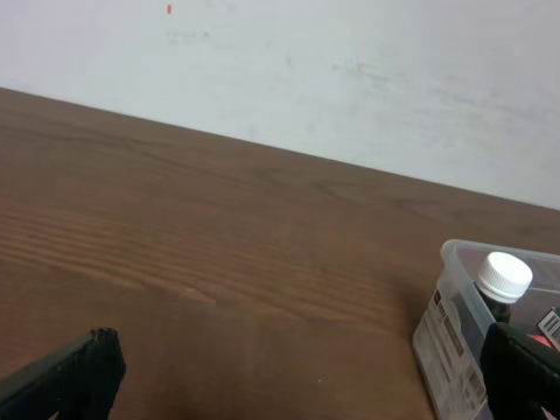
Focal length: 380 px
How much further along its pointing direction must the tool tip go to reach the level of the white cap? Reply in plain English. Along where the gripper points, the separation between its tips and the white cap is 0.129 m.
Is the gripper to the left of the white cap in the image? Yes.
